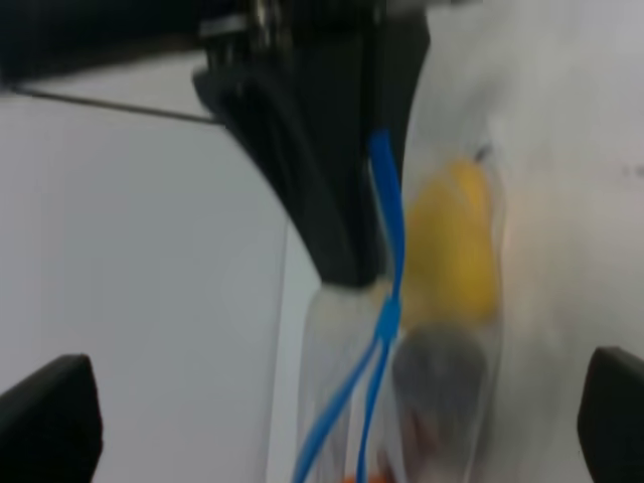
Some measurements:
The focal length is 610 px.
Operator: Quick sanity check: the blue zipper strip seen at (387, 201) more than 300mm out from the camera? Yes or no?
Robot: no
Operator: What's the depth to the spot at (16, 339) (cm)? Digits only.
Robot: 48.6
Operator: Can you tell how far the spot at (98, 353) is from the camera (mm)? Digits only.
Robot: 509
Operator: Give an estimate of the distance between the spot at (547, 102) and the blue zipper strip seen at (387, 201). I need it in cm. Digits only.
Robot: 12.3
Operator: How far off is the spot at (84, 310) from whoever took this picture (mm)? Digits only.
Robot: 505
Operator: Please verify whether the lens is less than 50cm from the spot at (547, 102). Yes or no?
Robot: yes
